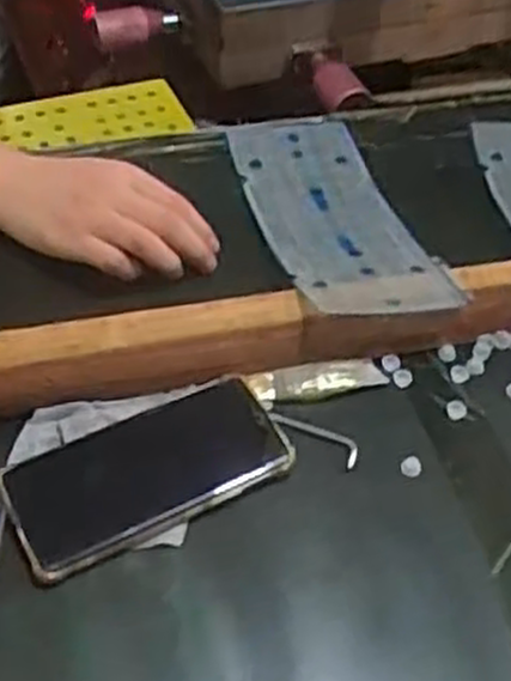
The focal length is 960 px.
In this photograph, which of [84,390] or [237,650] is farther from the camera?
[84,390]

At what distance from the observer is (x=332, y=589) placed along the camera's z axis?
53.3 centimetres

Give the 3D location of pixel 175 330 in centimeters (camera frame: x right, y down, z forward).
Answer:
(-5.0, -0.6, 60.1)

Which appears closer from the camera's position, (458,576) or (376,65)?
(458,576)

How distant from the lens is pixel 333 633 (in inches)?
20.39

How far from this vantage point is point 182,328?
602mm

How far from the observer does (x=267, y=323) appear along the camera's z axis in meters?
0.61

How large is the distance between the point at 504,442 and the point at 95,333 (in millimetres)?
264

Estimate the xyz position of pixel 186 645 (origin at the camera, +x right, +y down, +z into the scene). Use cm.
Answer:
(-3.6, 15.7, 50.3)

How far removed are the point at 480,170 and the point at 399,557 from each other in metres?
0.35

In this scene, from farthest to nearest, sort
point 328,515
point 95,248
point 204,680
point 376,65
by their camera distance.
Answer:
point 376,65 > point 95,248 > point 328,515 > point 204,680

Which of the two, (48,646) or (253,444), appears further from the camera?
(253,444)

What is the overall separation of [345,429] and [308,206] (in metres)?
0.21

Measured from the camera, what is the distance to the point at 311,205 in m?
0.74

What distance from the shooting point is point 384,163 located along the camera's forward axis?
0.77m

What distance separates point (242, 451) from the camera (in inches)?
22.22

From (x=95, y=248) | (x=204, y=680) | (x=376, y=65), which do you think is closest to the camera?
(x=204, y=680)

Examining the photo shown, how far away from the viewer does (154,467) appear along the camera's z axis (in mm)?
556

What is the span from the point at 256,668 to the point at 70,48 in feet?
3.25

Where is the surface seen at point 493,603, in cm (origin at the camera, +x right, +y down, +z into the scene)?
(13.1, 14.4, 52.9)

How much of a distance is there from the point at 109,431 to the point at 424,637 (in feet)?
0.70

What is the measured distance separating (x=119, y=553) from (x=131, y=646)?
0.178 ft

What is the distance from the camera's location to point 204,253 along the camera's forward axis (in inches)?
26.42
